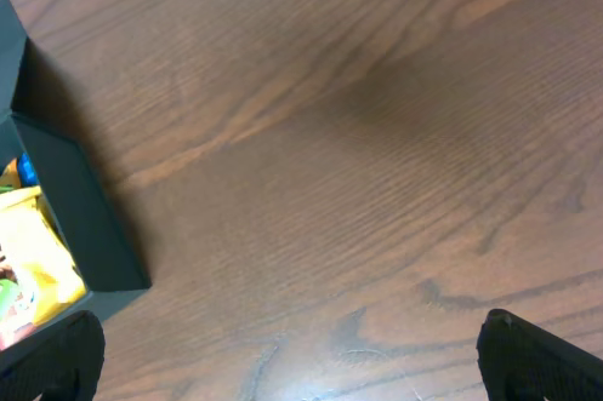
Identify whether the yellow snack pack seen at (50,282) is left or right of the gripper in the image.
Left.
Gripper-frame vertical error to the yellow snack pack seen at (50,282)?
4.6 in down.
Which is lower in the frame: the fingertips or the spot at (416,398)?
The spot at (416,398).
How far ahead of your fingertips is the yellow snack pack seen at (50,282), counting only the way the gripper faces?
7.0 in.
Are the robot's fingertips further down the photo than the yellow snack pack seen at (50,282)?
Yes.
